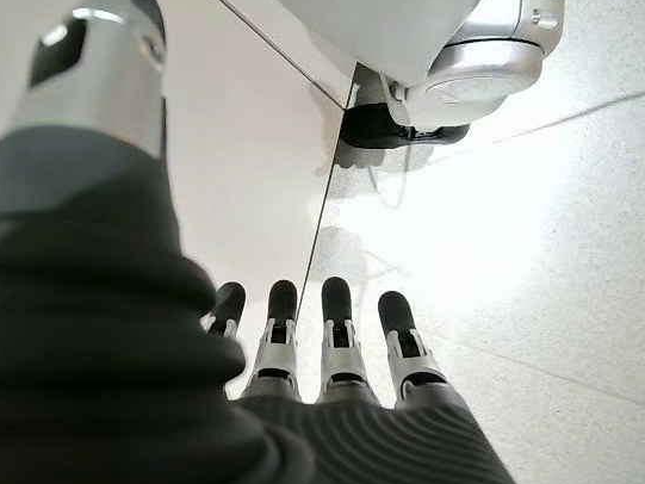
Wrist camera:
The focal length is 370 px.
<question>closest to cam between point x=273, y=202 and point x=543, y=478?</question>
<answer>Point x=273, y=202</answer>
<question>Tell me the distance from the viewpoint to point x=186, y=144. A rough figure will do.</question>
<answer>0.22 m</answer>
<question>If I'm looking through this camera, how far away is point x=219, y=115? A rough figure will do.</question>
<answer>0.25 m</answer>
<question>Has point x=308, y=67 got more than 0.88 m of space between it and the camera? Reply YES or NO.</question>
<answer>NO</answer>
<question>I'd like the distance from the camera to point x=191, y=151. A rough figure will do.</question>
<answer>0.23 m</answer>
